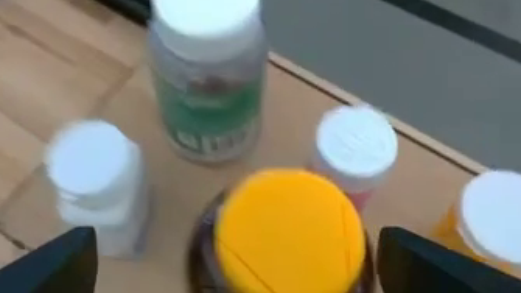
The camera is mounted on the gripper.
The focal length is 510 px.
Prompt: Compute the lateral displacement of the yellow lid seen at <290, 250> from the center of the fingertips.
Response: right: 1.8 cm

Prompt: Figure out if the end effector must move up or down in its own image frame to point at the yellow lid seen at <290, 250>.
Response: down

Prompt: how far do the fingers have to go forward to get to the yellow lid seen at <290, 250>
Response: roughly 3.8 cm

